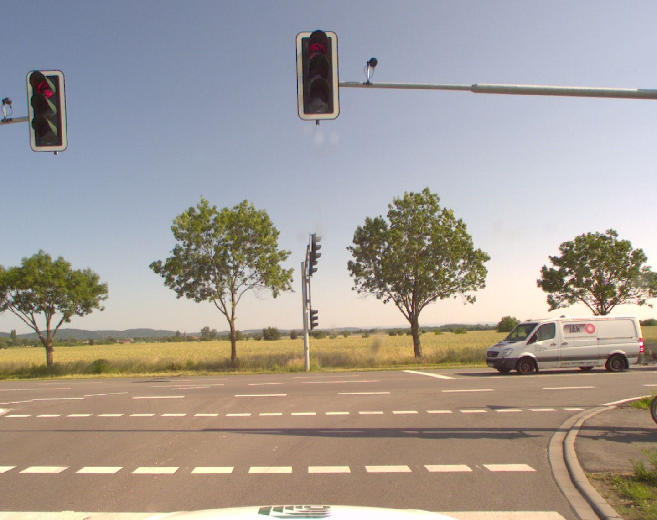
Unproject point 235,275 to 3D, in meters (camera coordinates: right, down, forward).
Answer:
(-7.12, 1.14, 33.23)

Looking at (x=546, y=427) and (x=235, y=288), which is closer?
(x=546, y=427)

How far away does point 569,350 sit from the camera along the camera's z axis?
18.3 meters

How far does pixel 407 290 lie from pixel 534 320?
610 inches

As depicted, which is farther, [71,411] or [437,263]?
[437,263]

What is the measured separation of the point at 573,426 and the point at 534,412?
1.38m

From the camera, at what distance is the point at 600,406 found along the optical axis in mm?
9373

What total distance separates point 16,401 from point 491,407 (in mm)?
12574

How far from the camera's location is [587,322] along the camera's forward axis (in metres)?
18.6

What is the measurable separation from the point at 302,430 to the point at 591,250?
34735 millimetres

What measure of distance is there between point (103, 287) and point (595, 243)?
37.8 metres

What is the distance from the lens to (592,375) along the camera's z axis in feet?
54.7

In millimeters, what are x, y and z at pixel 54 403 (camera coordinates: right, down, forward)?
(-7285, 3689, 10679)

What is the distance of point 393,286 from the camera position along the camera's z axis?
34.4 metres

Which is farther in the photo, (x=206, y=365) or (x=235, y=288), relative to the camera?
(x=235, y=288)

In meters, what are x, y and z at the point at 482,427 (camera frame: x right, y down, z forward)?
(2.54, 2.75, 7.26)

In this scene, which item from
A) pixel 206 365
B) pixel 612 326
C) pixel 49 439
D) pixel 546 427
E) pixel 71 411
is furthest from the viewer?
pixel 206 365

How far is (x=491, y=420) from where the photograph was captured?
7.97m

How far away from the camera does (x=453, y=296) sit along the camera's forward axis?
37.5 m

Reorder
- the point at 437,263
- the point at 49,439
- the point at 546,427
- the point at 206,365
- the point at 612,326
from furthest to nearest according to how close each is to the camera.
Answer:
the point at 437,263
the point at 206,365
the point at 612,326
the point at 546,427
the point at 49,439

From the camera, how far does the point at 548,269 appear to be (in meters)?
36.8

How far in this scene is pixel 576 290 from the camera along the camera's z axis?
3530 centimetres

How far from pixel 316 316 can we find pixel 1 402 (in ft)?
53.2
